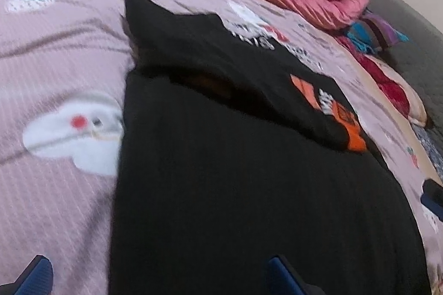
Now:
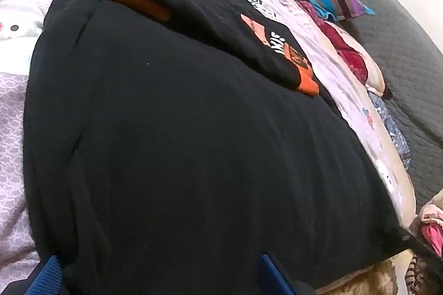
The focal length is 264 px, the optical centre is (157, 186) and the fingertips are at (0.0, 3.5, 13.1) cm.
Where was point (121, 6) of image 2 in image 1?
[187, 90]
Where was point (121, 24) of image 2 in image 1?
[194, 116]
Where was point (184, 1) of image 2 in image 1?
[243, 79]
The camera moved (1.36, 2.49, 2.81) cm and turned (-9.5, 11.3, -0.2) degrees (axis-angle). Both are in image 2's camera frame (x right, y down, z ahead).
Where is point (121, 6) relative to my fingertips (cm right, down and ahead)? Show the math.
In image 1: (187, 90)
Lens distortion: too large to triangulate
Estimated depth ≈ 16.3 cm
Right of the camera ≈ -2.7 cm
Down from the camera ≈ -13.5 cm
Offset = (right, down, depth) - fingertips = (-2.7, -13.5, 16.3) - (0.0, 3.5, 13.1) = (-2.7, -17.0, 3.2) cm
Is that point where the fingertips would close? no
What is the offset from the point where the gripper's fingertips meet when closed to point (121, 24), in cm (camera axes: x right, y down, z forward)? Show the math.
In image 1: (194, 116)
Lens distortion: too large to triangulate
Estimated depth ≈ 14.6 cm
Right of the camera ≈ -2.4 cm
Down from the camera ≈ -10.5 cm
Offset = (right, down, depth) - fingertips = (-2.4, -10.5, 14.6) - (0.0, 3.5, 13.1) = (-2.4, -14.0, 1.5) cm
Is that point where the fingertips would close? no
